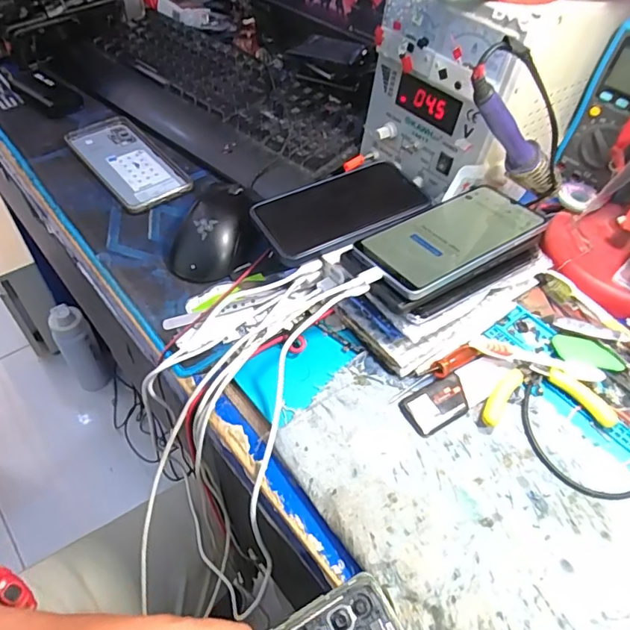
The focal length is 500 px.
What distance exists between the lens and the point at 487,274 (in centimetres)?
42.1

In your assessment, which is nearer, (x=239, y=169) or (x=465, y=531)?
(x=465, y=531)

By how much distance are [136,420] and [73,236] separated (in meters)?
0.777

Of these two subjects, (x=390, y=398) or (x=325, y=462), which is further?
(x=390, y=398)

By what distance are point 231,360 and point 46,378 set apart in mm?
1156

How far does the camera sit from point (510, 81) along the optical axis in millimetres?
405

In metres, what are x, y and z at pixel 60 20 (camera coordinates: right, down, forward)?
(-0.345, -0.400, 0.681)

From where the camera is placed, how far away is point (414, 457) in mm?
363

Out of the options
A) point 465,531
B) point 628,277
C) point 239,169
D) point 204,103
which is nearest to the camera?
point 465,531

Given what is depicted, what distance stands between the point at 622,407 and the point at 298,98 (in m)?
0.484

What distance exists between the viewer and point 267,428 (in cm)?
37.5

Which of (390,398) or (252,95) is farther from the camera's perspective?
(252,95)

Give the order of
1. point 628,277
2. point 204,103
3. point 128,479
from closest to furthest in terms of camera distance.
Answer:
point 628,277 < point 204,103 < point 128,479

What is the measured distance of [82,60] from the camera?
27.82 inches

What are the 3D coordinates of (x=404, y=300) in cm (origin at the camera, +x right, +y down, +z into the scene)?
(6.9, -1.1, 38.2)

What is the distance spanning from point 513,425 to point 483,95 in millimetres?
242

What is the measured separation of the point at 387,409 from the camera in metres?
0.386

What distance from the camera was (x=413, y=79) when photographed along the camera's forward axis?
18.30 inches

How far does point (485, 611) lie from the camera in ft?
0.987

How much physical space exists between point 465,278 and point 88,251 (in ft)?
1.159

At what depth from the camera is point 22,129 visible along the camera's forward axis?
628 mm

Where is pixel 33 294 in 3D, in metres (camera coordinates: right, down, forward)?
(-0.680, -0.050, 1.209)

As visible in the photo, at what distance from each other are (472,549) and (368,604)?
0.301 ft
